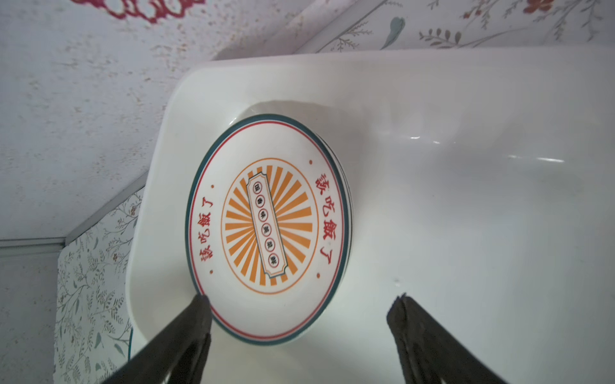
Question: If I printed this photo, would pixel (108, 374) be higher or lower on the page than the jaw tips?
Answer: lower

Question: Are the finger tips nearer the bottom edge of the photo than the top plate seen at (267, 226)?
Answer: yes

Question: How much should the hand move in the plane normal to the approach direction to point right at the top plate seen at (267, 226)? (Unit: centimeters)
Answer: 3.3 left, 2.2 down

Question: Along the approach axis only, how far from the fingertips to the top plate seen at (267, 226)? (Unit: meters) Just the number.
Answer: 0.090

